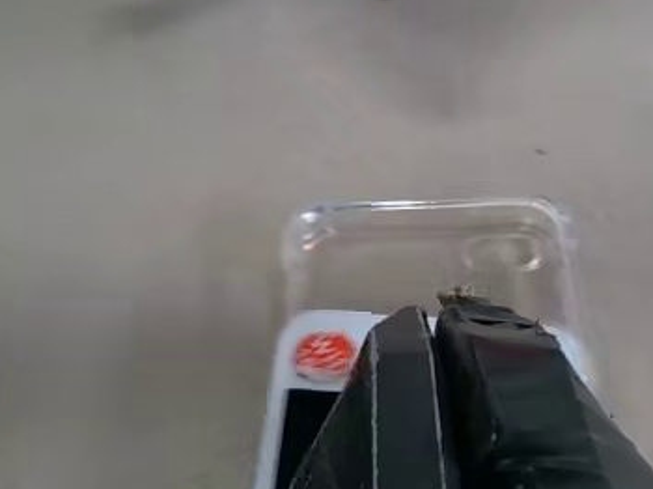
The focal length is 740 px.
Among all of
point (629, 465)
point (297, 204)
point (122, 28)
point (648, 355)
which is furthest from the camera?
point (122, 28)

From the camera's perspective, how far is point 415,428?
0.07 m

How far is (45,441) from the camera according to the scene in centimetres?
13.9

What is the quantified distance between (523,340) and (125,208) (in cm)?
11.7

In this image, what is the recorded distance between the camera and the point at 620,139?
172mm

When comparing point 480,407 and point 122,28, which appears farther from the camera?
point 122,28

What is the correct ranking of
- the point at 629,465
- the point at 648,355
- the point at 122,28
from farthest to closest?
the point at 122,28, the point at 648,355, the point at 629,465

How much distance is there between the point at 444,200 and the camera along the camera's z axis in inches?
6.50

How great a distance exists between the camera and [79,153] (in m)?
0.18

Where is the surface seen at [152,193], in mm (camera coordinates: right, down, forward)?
(-40, -12, 173)

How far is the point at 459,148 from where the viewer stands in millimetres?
174

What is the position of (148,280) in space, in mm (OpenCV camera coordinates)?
(-38, 8, 159)

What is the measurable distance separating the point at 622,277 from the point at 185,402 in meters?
0.09

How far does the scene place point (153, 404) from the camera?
142mm

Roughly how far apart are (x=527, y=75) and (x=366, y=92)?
0.04 metres

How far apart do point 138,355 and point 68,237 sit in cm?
3.6

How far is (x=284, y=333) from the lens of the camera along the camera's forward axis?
0.14 metres

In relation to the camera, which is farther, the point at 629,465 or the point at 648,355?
the point at 648,355

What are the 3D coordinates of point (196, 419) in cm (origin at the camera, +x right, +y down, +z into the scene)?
(-2.4, 3.3, 13.9)

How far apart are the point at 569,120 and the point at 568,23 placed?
3.7 cm

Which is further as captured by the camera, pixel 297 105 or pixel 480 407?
pixel 297 105

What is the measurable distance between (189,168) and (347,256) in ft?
0.15

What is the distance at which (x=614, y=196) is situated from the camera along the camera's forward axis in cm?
16.2
